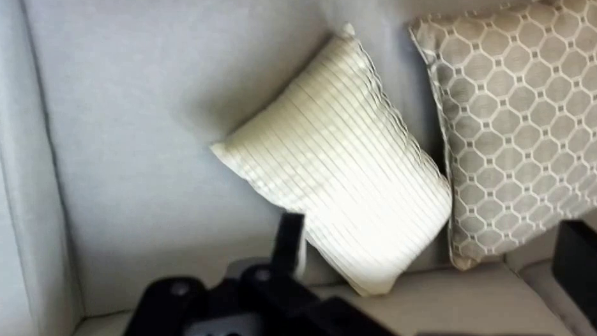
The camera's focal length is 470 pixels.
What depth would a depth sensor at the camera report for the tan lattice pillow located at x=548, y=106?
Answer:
74.9 cm
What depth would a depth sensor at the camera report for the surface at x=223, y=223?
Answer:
82.7 cm
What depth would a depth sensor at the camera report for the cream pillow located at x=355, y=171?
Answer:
73.3 cm
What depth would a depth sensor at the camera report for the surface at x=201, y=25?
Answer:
74.1 cm
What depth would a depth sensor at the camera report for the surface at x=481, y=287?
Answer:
88.7 cm
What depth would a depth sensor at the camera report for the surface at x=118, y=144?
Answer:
75.5 cm
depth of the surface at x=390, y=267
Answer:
80.4 cm
